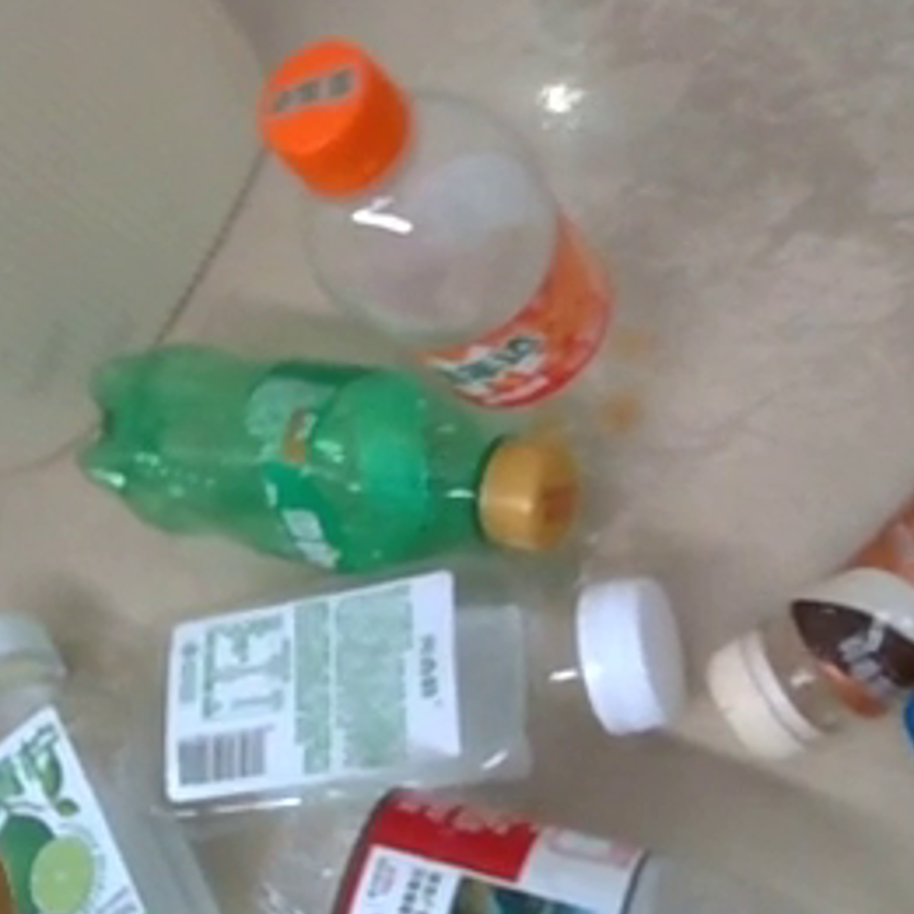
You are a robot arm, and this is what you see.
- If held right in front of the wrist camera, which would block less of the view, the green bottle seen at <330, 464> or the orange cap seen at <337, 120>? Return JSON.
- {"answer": "the orange cap"}
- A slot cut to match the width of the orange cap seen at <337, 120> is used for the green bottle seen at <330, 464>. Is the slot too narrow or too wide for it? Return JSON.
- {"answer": "too narrow"}
